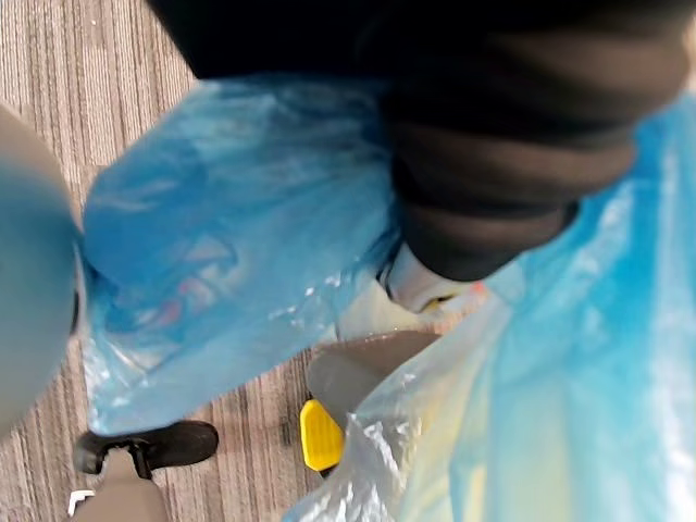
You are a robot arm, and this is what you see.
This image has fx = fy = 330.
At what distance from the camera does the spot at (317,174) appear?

about 3.0 inches

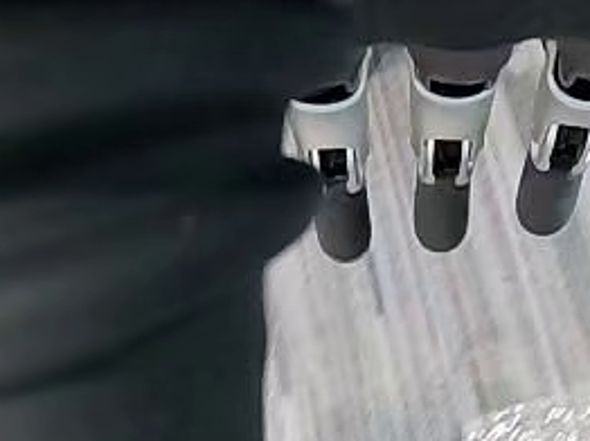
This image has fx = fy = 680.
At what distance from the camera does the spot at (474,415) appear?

about 22.5 inches

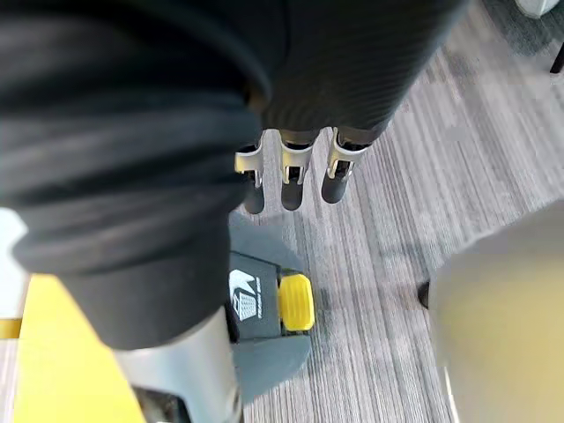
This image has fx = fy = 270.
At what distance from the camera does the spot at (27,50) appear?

about 1.3 inches

